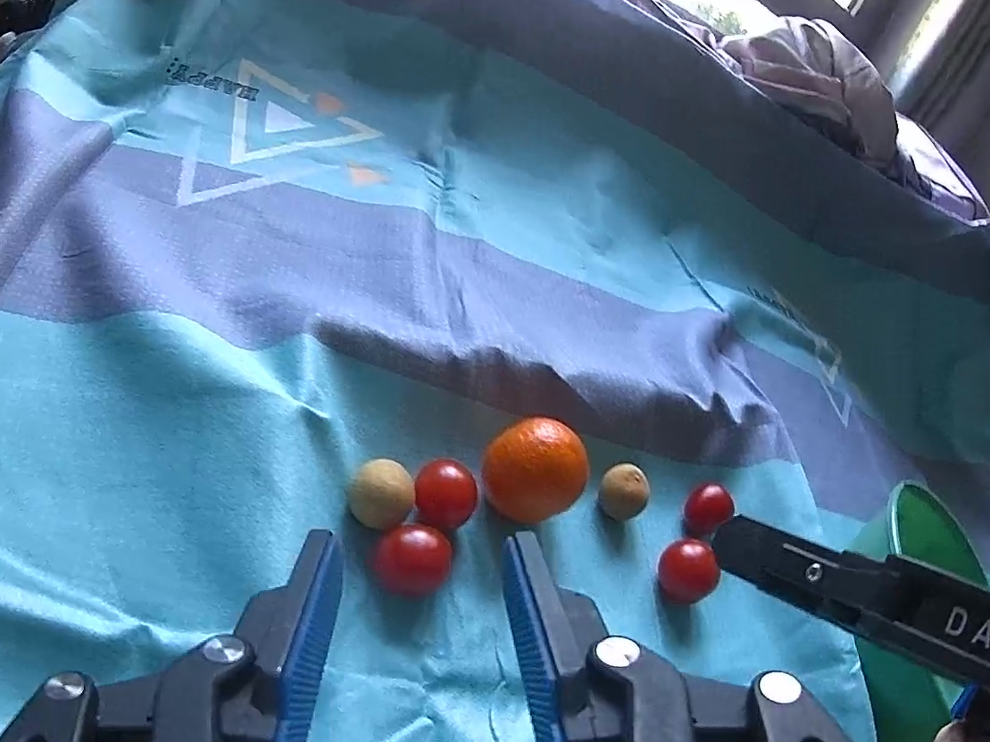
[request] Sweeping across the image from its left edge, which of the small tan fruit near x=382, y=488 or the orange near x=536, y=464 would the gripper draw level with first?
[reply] the small tan fruit
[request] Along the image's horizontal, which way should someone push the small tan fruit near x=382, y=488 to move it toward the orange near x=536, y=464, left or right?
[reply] right
